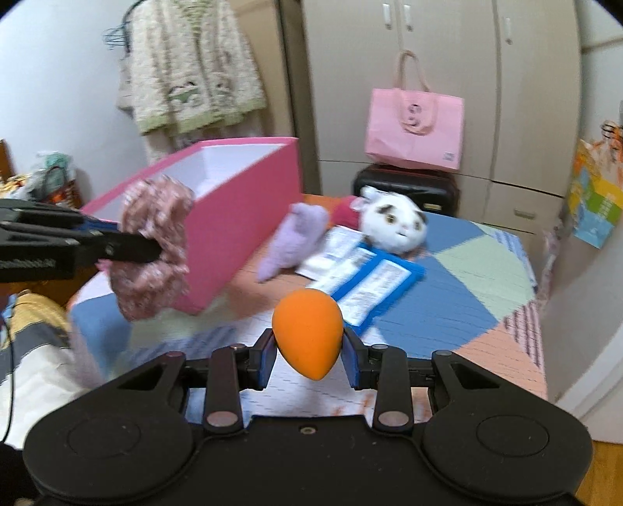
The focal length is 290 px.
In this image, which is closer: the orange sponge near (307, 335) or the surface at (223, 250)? The orange sponge near (307, 335)
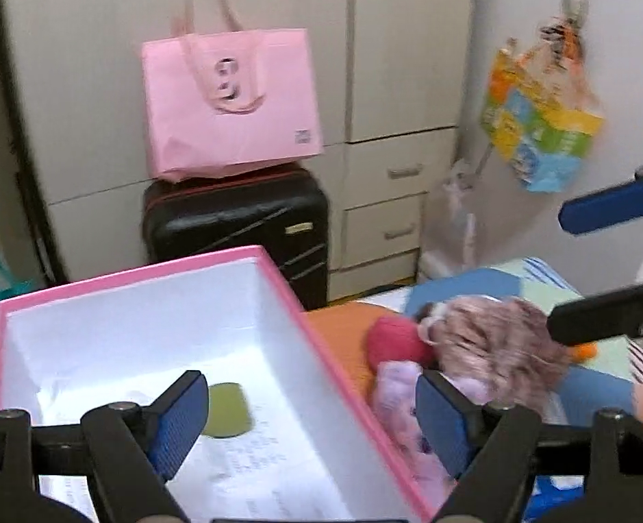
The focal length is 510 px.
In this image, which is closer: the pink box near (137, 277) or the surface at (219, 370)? The pink box near (137, 277)
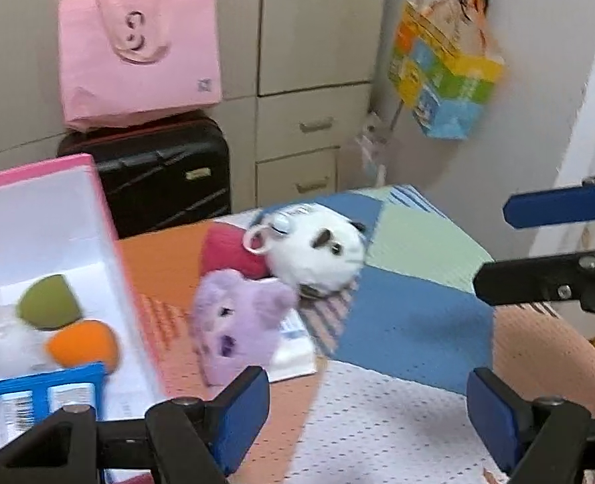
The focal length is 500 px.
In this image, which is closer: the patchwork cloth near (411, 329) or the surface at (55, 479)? The surface at (55, 479)
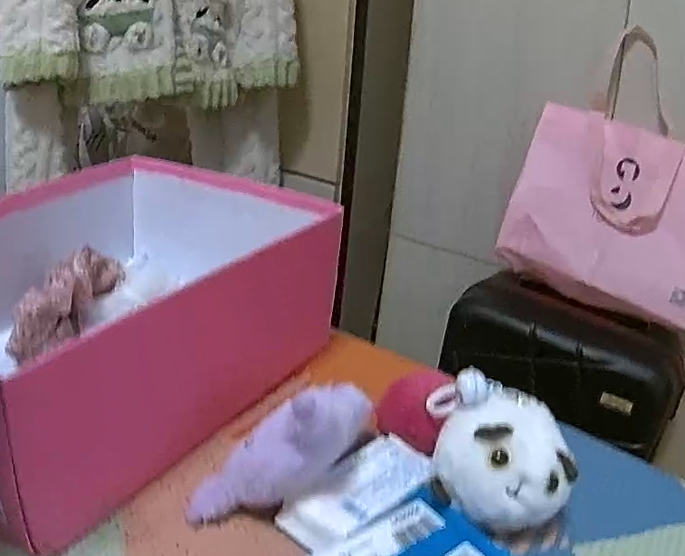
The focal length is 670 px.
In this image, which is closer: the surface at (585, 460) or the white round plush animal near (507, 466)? The white round plush animal near (507, 466)
